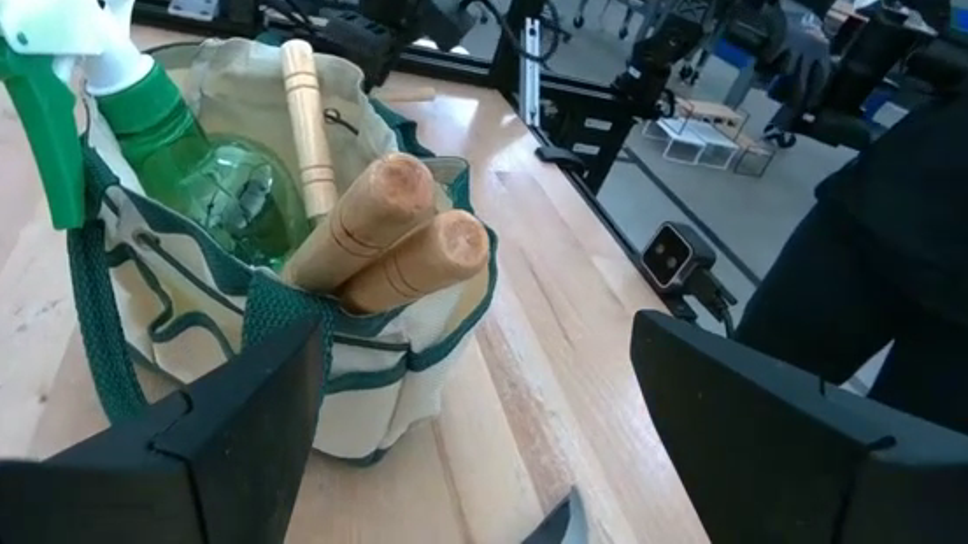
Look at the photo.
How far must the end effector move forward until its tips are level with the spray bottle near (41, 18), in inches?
Estimated 3.4 in.
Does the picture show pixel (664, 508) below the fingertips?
Yes.
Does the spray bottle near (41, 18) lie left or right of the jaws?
Should be left.
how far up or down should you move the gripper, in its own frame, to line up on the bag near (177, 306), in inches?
Shift 1.5 in down.
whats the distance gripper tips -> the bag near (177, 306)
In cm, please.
13.7 cm, roughly.
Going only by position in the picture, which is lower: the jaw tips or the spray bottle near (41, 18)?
In the picture, the jaw tips appear lower than the spray bottle near (41, 18).
